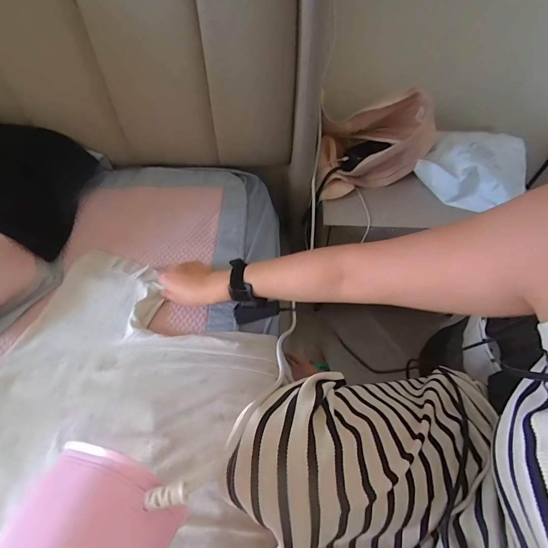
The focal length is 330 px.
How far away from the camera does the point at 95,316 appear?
0.533 m

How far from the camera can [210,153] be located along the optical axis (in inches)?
28.01

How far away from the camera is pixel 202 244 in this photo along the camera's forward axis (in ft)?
2.009

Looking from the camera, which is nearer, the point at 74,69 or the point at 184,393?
the point at 184,393

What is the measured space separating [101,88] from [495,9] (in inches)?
25.08

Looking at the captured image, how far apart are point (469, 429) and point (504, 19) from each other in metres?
0.603

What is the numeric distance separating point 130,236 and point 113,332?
0.619 ft

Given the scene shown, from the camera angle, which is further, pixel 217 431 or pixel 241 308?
pixel 241 308

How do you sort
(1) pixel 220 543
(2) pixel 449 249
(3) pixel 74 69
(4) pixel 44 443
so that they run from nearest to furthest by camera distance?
(2) pixel 449 249 < (1) pixel 220 543 < (4) pixel 44 443 < (3) pixel 74 69

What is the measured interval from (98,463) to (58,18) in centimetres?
62.5

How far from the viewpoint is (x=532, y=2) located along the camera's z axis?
51.3cm

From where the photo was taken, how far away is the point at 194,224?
63.5 centimetres

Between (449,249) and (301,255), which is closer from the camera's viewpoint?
(449,249)

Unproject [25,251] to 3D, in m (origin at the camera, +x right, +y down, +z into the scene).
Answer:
(-0.409, -0.037, 0.548)

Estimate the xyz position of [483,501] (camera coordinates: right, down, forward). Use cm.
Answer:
(21.6, 23.6, 34.4)

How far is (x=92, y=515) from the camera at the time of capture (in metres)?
0.206

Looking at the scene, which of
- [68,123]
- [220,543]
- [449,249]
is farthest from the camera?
[68,123]

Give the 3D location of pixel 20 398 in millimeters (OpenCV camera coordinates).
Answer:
(-350, 172, 460)

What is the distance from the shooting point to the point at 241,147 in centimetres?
75.7

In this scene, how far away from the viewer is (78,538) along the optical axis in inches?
7.75

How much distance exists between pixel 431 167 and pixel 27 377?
796 mm

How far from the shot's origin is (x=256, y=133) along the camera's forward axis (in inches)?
28.77

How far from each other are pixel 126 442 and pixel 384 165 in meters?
0.693
